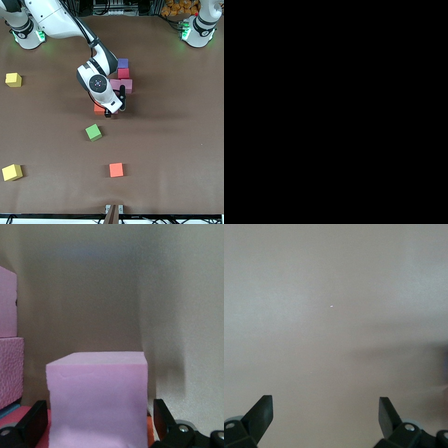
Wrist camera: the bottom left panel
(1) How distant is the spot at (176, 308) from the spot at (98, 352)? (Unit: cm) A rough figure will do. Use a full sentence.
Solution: The segment joining the spot at (98, 352) and the spot at (176, 308) has a length of 8 centimeters.
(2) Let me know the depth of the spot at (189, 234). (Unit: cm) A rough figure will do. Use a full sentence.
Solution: Relative to the camera, the spot at (189, 234) sits at a depth of 16 centimeters.
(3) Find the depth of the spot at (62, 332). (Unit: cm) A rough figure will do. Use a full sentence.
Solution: From the viewpoint of this photo, the spot at (62, 332) is 17 centimeters away.
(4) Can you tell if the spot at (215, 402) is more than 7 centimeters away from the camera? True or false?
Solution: true
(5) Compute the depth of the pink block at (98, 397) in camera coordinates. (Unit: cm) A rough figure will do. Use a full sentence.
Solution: The pink block at (98, 397) is at a depth of 11 centimeters.
